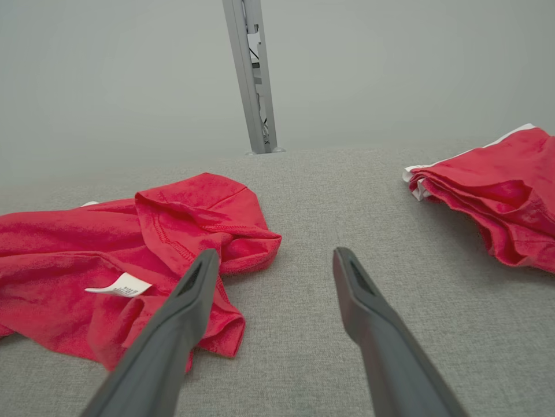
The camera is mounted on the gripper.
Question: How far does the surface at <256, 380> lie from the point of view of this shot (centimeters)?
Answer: 16.8 centimeters.

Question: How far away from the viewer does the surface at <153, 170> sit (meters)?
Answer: 0.432 meters.

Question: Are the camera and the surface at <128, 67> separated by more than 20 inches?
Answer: Yes.

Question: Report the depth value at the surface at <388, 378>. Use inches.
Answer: 2.3 inches.

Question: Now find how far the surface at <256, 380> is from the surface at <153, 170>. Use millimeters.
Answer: 356 millimeters.

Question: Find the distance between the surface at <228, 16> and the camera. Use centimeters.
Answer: 58.7 centimeters.

